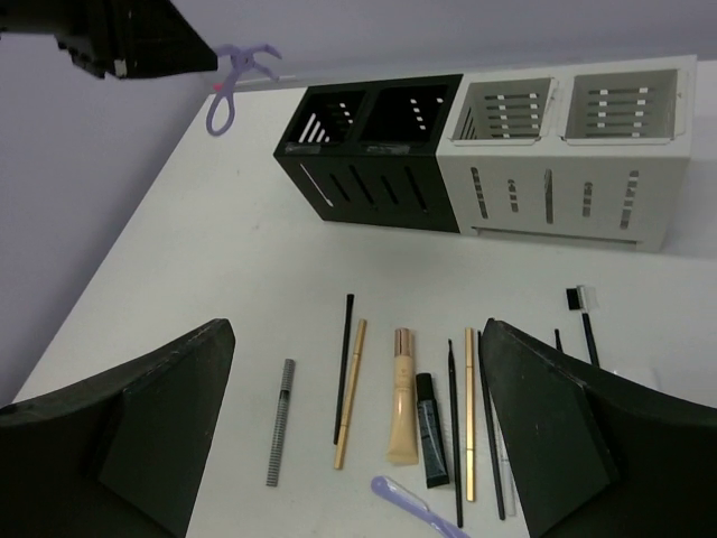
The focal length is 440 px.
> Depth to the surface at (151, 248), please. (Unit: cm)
Depth: 69.7 centimeters.
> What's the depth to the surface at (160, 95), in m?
Maybe 0.825 meters.
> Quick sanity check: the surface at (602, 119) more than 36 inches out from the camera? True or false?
False.
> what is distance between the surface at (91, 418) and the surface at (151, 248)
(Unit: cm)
Looks like 68.5 centimeters.
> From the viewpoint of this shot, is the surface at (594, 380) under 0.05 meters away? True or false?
False.
